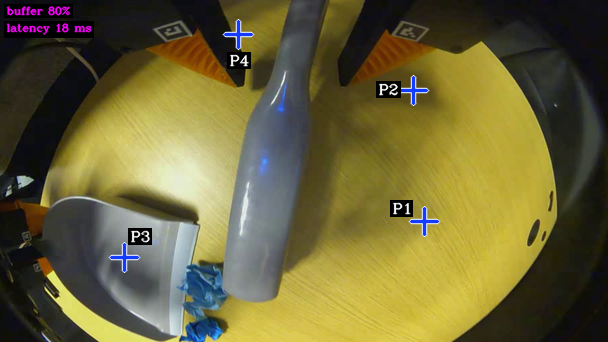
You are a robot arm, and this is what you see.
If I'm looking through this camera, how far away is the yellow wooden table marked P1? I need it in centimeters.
16.0 centimeters
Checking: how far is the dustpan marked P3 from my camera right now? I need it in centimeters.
15.4 centimeters
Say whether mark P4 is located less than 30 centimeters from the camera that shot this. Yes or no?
Yes
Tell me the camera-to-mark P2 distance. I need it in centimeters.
15.9 centimeters
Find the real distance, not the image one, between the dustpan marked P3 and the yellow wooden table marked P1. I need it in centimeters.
30.8 centimeters
